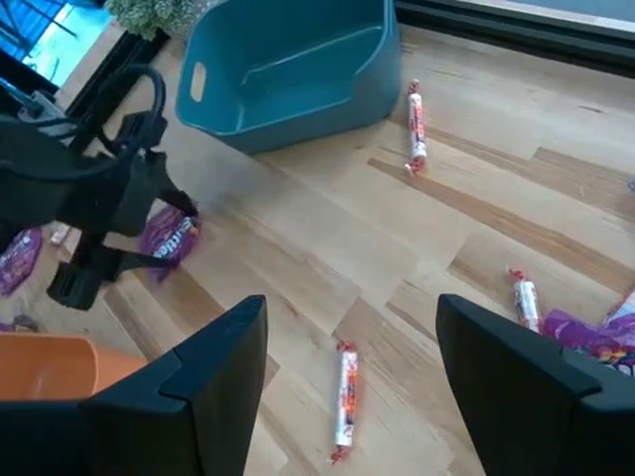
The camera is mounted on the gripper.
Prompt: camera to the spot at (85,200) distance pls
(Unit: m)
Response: About 0.319 metres

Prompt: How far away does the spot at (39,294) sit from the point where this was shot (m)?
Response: About 0.525 metres

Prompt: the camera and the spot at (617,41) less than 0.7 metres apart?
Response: Yes

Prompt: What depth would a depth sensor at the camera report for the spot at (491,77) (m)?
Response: About 0.350 metres

